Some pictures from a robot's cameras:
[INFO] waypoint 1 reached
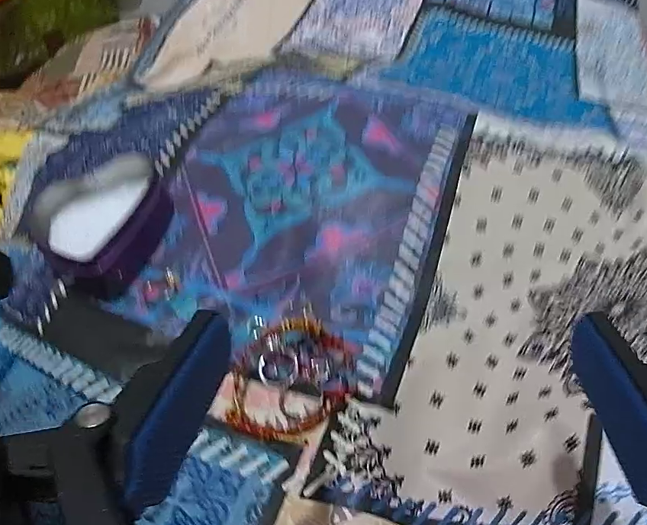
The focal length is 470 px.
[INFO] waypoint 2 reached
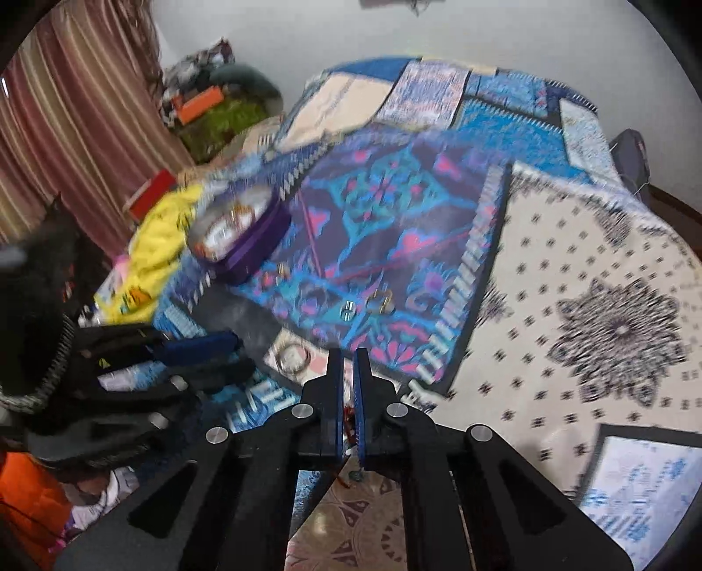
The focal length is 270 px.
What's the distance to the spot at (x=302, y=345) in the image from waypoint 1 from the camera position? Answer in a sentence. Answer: The photo places the spot at (x=302, y=345) in the image from waypoint 1 at a depth of 24.2cm.
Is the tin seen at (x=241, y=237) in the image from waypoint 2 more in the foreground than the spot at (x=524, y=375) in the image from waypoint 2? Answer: No
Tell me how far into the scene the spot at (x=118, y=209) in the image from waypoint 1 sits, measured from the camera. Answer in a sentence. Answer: From the lens, the spot at (x=118, y=209) in the image from waypoint 1 is about 28.6cm away.
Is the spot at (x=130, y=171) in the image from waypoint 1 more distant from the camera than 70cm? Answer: No
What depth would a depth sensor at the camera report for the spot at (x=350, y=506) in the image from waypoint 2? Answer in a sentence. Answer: The spot at (x=350, y=506) in the image from waypoint 2 has a depth from the camera of 10.4cm.
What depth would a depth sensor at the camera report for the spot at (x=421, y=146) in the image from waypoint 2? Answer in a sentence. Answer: The z-distance from the camera to the spot at (x=421, y=146) in the image from waypoint 2 is 24.2cm.
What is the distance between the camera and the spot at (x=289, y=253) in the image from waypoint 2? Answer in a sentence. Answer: The camera is separated from the spot at (x=289, y=253) in the image from waypoint 2 by 21.9cm.
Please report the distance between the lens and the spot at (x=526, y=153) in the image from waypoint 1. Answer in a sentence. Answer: Seen from the camera, the spot at (x=526, y=153) in the image from waypoint 1 lies at a depth of 28.9cm.
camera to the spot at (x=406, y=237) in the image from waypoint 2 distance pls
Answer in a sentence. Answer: The estimated depth of the spot at (x=406, y=237) in the image from waypoint 2 from the camera is 19.6cm.
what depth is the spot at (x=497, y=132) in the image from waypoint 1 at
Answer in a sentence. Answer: The range from the camera to the spot at (x=497, y=132) in the image from waypoint 1 is 31.8cm.
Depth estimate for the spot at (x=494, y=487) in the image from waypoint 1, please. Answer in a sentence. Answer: The depth of the spot at (x=494, y=487) in the image from waypoint 1 is 17.6cm.
